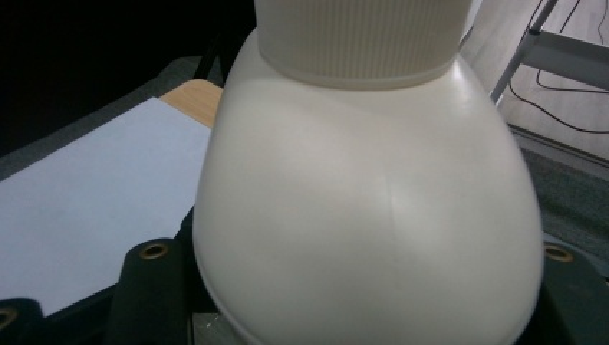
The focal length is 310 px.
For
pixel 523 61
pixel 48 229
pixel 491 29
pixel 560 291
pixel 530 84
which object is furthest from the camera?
pixel 491 29

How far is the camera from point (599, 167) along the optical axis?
1.249 metres

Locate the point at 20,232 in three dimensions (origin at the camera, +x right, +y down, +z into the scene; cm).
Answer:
(-27.2, 5.8, 29.8)

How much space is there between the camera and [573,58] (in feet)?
3.985

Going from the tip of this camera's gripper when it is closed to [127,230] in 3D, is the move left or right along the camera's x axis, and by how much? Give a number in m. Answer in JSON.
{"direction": "left", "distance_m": 0.181}

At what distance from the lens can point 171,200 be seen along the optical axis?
1.077 feet

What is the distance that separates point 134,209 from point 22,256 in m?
0.098

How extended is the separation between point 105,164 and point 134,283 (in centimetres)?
34.8

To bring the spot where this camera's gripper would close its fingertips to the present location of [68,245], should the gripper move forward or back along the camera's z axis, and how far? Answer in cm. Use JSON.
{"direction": "forward", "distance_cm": 17.9}

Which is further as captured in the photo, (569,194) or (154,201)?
(569,194)

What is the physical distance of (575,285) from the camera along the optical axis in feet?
0.214

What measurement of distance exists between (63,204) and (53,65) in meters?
1.131

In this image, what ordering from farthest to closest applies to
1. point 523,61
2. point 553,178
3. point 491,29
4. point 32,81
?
point 491,29 → point 523,61 → point 553,178 → point 32,81

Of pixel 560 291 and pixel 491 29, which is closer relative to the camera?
pixel 560 291

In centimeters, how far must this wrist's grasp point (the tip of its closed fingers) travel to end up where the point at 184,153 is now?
30.3

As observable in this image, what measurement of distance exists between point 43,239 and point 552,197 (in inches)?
56.93

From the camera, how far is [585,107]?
150.3cm

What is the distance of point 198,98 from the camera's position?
18.53 inches

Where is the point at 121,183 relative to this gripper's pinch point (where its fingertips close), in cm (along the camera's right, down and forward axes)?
(-20.9, 0.6, 22.8)

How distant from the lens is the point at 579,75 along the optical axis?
123.7 cm

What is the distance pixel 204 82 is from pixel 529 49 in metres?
1.346

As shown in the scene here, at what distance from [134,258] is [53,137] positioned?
1.548 metres

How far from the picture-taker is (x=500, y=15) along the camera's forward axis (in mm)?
2159

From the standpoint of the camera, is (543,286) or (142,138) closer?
(543,286)

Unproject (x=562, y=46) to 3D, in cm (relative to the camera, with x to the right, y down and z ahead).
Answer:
(100.8, -48.9, 120.9)

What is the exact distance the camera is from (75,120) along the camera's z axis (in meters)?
1.287

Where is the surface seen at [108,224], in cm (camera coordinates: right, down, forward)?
(-19.3, 5.2, 30.7)
